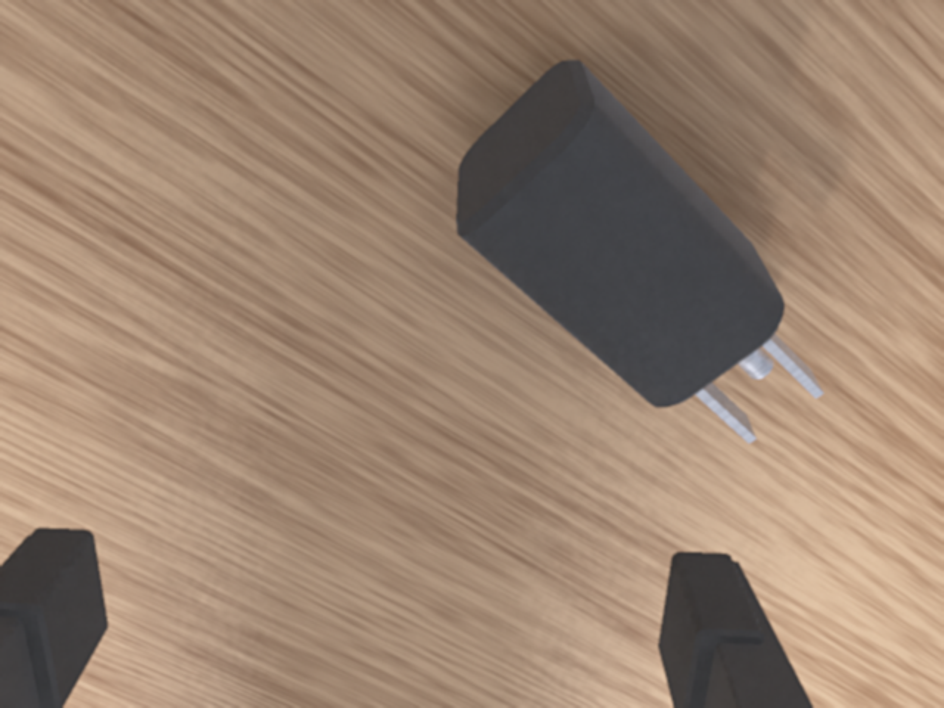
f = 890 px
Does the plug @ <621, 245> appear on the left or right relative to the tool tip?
Right.
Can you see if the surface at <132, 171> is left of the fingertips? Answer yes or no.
Yes.
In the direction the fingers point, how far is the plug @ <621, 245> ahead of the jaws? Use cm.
About 2.0 cm.
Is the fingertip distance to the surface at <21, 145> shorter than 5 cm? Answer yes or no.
No.
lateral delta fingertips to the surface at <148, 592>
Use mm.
61 mm left.
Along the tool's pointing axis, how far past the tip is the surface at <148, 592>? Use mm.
About 66 mm.
